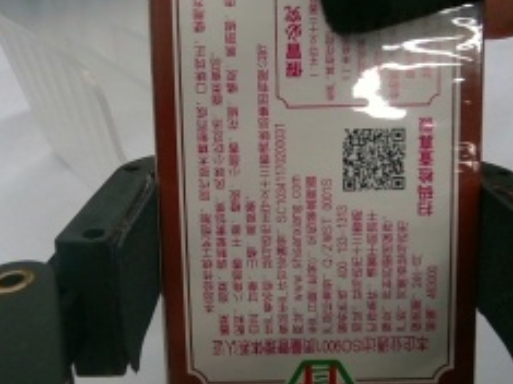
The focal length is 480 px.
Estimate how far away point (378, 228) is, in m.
0.079
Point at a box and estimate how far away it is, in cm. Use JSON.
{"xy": [68, 16], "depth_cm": 26.4}
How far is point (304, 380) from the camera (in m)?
0.082
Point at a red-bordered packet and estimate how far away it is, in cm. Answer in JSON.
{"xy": [317, 125], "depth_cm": 7.7}
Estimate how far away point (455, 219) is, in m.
0.079
